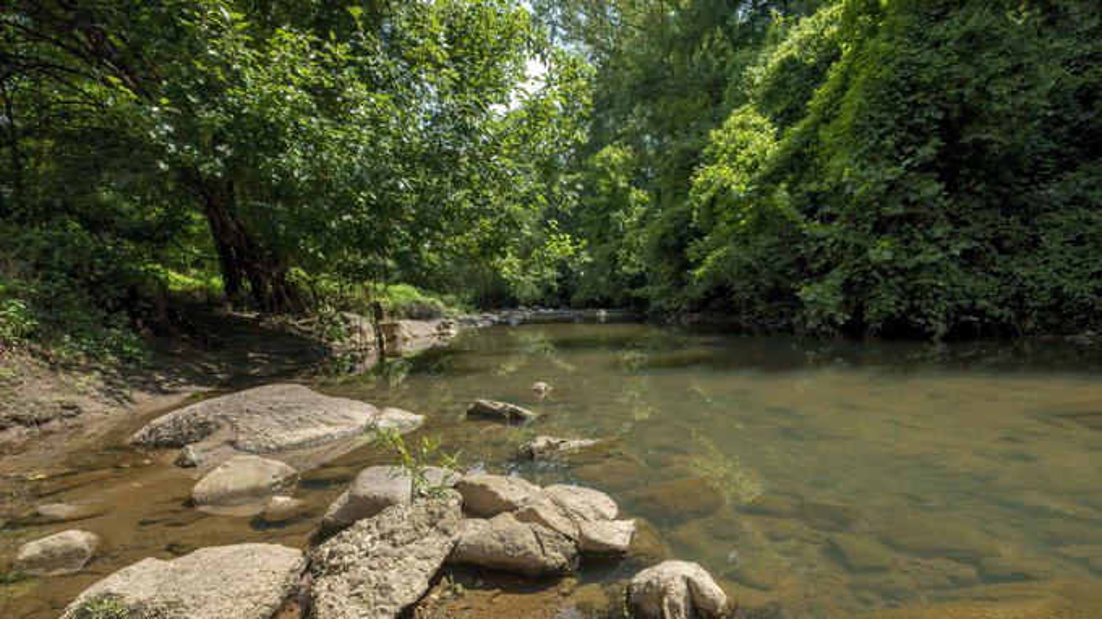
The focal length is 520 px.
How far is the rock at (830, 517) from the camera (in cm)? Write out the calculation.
Edge pixels: (795, 513), (857, 519)
True span ≈ 38.3 cm
Apparent span = √((857 − 795)² + (519 − 513)²) = 62 px
Depth = focal length × true span ÷ apparent span = 520 × 38.3 ÷ 62 = 321.2 cm
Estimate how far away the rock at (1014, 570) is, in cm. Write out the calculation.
Edge pixels: (977, 569), (1049, 569)
True span ≈ 34.8 cm
Apparent span = 1049 − 977 = 72 px
Depth = focal length × true span ÷ apparent span = 520 × 34.8 ÷ 72 = 251.3 cm
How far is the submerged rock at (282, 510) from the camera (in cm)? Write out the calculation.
Edge pixels: (263, 509), (303, 509)
True span ≈ 27.6 cm
Apparent span = 303 − 263 = 40 px
Depth = focal length × true span ÷ apparent span = 520 × 27.6 ÷ 40 = 358.8 cm
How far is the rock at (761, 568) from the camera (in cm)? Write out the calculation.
Edge pixels: (728, 557), (790, 571)
True span ≈ 32.6 cm
Apparent span = √((790 − 728)² + (571 − 557)²) = 64 px
Depth = focal length × true span ÷ apparent span = 520 × 32.6 ÷ 64 = 264.9 cm
